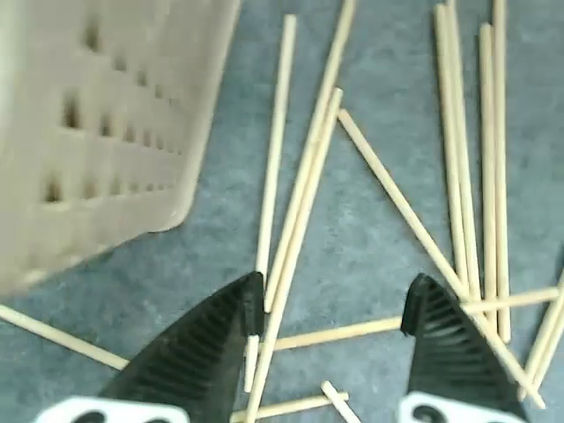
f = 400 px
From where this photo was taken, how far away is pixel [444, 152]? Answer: Maybe 8.2 inches.
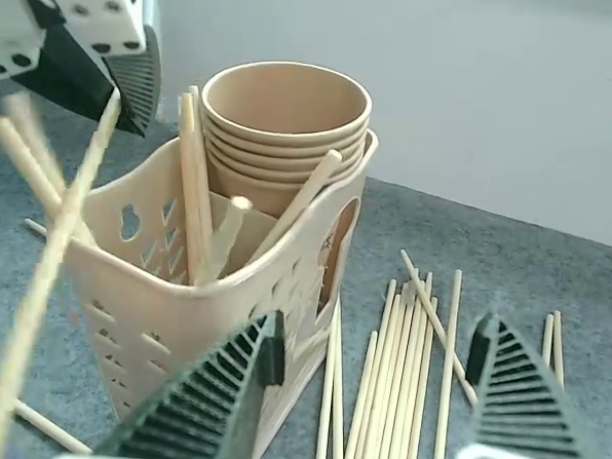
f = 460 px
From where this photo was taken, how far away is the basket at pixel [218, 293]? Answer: Maybe 5.5 inches.
